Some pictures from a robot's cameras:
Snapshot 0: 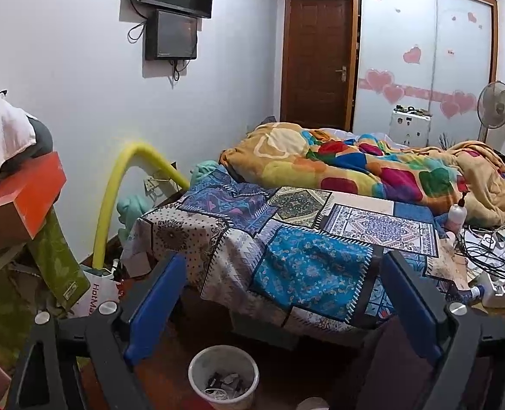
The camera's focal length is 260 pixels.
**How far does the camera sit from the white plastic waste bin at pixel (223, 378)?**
71.0 centimetres

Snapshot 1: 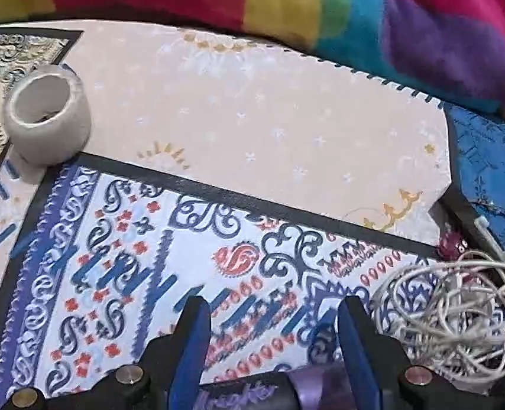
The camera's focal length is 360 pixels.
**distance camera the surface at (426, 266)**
14.5 centimetres

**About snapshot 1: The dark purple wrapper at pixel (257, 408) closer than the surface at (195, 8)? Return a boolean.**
true

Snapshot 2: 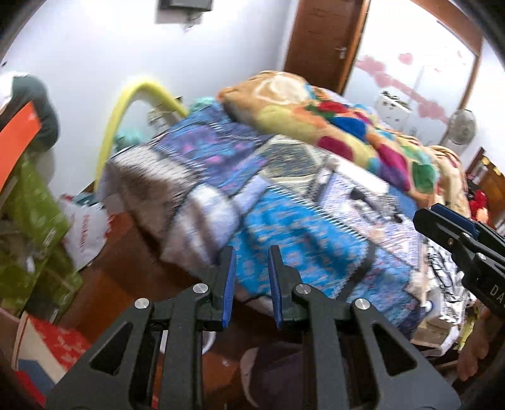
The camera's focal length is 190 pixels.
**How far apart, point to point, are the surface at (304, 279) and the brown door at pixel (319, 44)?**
295.6 centimetres

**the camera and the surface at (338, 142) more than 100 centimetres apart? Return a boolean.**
false

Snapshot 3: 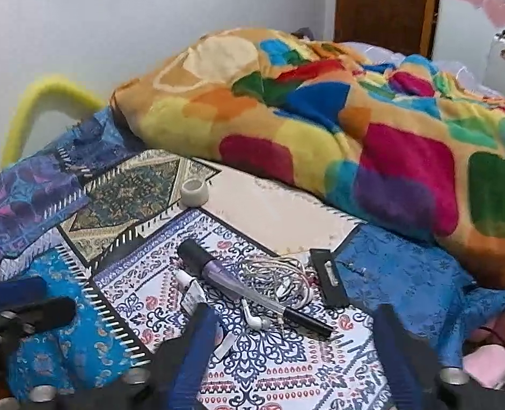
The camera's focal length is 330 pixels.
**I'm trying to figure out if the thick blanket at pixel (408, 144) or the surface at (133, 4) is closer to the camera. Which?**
the thick blanket at pixel (408, 144)

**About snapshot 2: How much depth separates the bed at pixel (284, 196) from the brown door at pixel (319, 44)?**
149.1 centimetres

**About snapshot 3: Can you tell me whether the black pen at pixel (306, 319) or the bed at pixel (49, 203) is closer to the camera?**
the black pen

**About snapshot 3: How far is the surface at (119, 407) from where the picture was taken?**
6.6 centimetres

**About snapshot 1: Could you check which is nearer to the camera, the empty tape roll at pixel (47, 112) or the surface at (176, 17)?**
the empty tape roll at pixel (47, 112)

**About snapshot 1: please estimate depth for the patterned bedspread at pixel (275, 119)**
16.8 centimetres

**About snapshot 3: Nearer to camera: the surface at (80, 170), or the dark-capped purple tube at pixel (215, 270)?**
the dark-capped purple tube at pixel (215, 270)

